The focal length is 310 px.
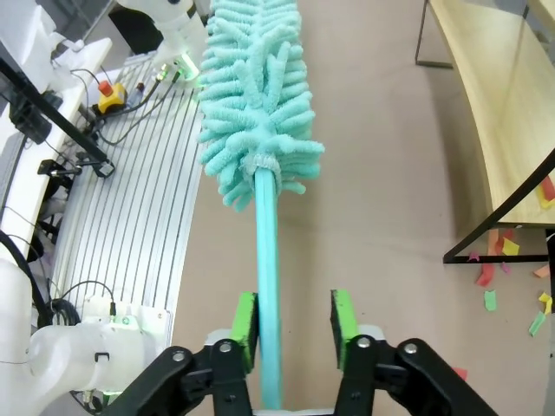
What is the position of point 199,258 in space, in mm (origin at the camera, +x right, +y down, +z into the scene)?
(-118, 67, 475)

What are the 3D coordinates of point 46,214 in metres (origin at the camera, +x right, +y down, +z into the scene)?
(-1.130, -0.004, 1.250)

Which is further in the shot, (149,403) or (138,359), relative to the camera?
(138,359)

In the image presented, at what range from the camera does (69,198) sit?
757 mm

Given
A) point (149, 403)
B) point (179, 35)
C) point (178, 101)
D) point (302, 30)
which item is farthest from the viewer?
point (178, 101)

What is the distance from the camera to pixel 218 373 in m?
0.089

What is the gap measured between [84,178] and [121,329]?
0.480 metres

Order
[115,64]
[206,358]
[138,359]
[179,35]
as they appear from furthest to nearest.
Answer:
[115,64]
[179,35]
[138,359]
[206,358]

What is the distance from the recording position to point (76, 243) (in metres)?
0.702

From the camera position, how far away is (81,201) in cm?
74.6

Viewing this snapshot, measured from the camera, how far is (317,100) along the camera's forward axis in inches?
21.30

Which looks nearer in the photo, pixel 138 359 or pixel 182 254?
pixel 138 359

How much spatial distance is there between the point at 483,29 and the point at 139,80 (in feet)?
3.064

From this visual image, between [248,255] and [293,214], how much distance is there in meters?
0.091

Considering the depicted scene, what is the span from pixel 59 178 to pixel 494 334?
104.0 cm

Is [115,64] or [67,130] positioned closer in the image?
[67,130]

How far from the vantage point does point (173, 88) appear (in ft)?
2.656

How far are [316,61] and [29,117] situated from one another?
78.7 centimetres

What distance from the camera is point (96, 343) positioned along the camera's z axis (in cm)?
43.0

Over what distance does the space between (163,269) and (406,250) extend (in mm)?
480

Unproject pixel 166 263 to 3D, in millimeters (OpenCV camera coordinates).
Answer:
(-233, 102, 636)

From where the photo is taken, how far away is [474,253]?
395 mm

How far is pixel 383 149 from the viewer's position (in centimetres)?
48.2
